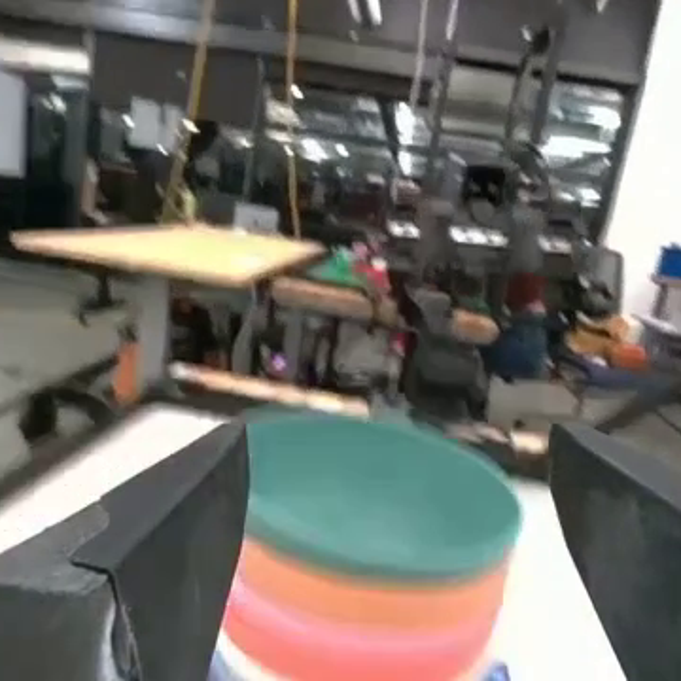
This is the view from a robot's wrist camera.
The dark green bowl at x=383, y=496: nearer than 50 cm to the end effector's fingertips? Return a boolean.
true
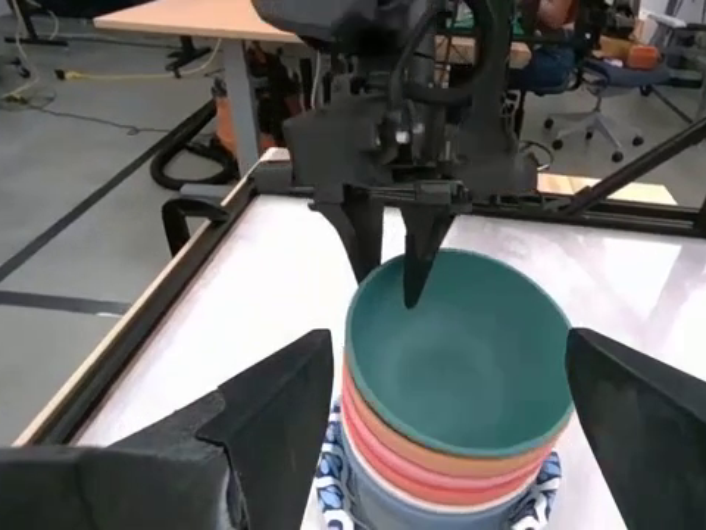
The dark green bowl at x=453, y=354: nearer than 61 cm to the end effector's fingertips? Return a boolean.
true
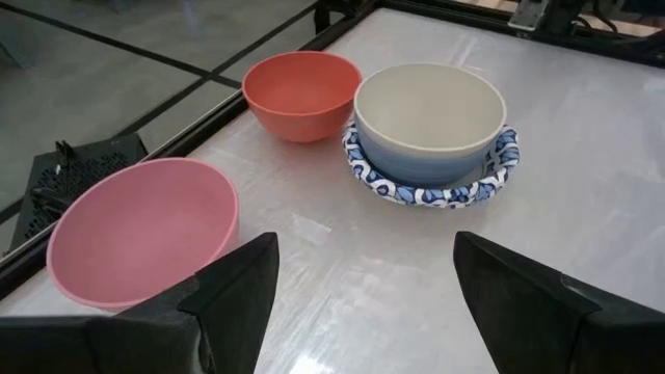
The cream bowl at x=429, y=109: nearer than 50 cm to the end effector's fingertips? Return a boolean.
true
